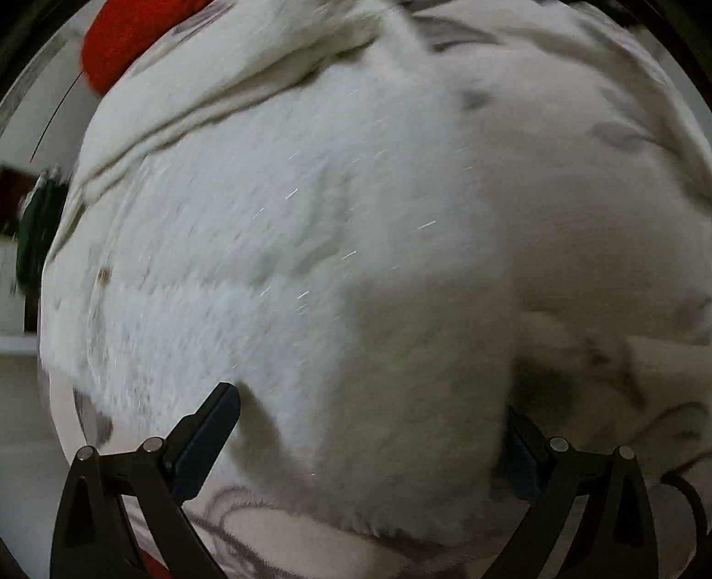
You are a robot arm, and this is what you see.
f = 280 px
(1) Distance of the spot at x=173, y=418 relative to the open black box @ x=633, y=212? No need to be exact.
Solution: No open black box visible.
(2) Point to the large fuzzy white garment, then give the depth in millimetres.
Solution: x=279, y=246, 121 mm
